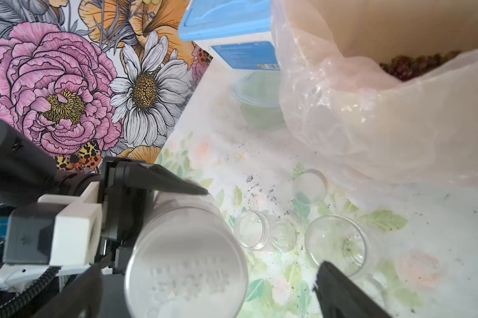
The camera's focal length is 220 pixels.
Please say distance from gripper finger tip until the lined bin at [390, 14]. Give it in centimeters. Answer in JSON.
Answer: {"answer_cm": 38.5}
